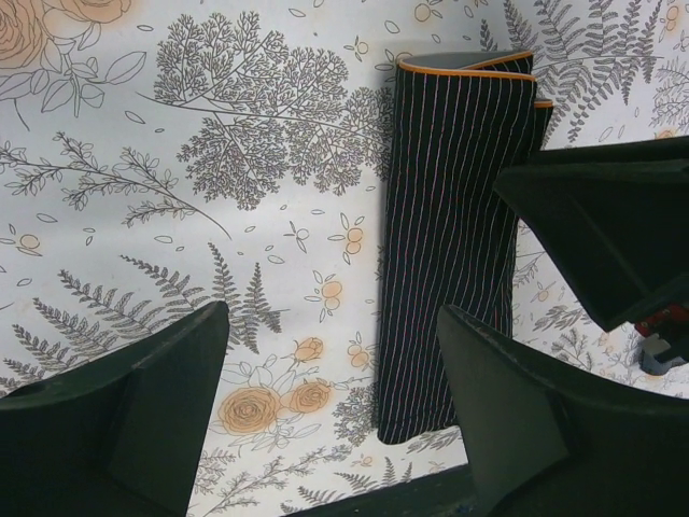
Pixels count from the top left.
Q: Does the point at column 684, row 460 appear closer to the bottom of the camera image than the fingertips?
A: yes
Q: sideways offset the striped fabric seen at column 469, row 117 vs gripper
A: right by 6.6 cm
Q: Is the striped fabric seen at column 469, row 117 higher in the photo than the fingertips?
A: yes
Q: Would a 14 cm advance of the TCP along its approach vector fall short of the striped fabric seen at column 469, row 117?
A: no
